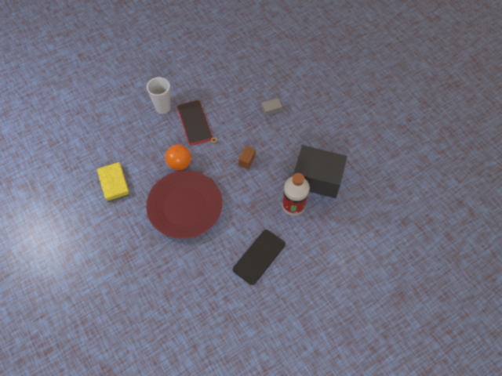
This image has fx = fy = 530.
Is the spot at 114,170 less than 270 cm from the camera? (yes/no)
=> yes
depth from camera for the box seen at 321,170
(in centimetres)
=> 143
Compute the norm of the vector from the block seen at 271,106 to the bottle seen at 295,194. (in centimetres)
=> 36
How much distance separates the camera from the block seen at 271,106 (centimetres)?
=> 160
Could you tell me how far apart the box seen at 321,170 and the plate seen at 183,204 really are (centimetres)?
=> 39
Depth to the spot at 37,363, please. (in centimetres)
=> 127
